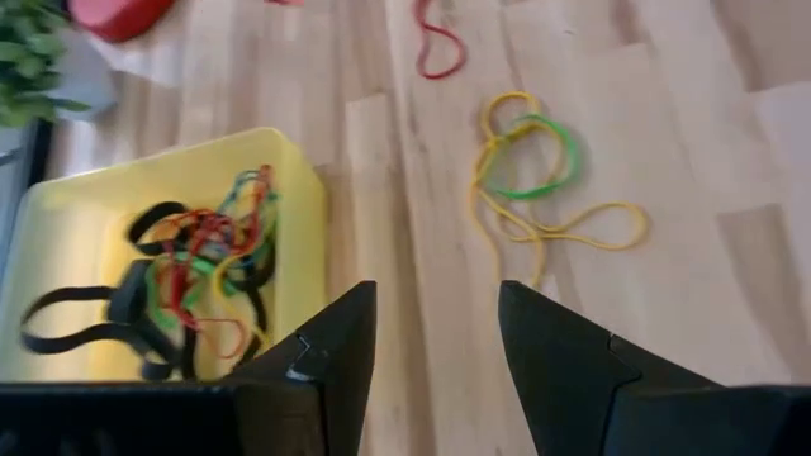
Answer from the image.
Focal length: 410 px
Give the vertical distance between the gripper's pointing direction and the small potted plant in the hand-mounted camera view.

up: 0.067 metres

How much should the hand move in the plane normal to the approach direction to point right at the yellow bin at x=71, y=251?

left: 0.314 metres and down: 0.086 metres

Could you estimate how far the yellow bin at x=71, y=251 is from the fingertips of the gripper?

about 0.404 metres

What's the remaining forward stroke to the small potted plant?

about 0.292 metres

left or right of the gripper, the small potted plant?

left

